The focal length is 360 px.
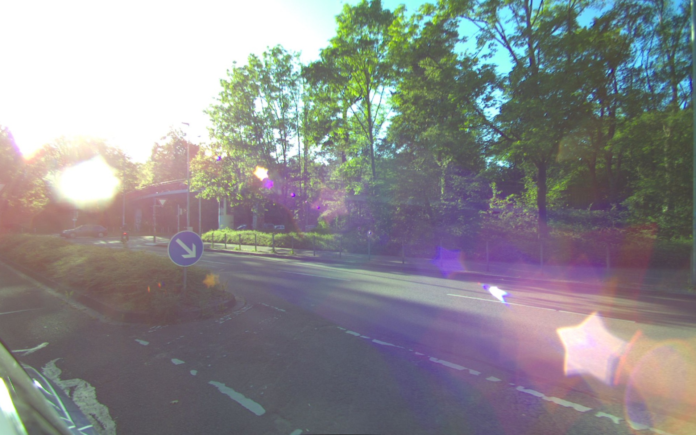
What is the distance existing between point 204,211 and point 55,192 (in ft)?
62.9

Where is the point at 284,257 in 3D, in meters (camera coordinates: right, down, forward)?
(-2.70, 1.85, 16.89)

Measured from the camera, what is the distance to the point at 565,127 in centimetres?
1063

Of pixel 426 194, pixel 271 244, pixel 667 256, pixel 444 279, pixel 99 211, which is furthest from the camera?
pixel 99 211

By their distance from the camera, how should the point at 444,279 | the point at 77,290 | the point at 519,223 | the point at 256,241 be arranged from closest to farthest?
the point at 77,290
the point at 444,279
the point at 519,223
the point at 256,241

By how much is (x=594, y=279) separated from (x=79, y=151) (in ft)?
185

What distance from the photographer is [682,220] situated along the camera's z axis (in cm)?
1255

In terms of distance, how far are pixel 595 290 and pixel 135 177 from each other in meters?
62.1

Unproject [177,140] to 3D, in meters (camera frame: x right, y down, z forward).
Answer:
(-33.87, -15.06, 74.24)

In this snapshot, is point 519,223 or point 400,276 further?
point 519,223

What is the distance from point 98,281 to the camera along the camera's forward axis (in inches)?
271

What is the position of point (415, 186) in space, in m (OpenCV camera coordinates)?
(3.78, -1.52, 18.77)

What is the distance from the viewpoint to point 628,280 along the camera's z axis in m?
9.32

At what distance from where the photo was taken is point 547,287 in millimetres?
8708

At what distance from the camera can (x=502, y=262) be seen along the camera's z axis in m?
13.5

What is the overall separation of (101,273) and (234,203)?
2213 cm

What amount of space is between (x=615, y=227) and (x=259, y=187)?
17960mm

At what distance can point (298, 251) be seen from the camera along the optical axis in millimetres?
19824

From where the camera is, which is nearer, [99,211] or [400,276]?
[400,276]

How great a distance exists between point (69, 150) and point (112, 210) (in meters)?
16.8

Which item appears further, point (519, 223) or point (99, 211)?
point (99, 211)

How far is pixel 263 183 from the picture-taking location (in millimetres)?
21472

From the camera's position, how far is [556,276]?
10119 mm
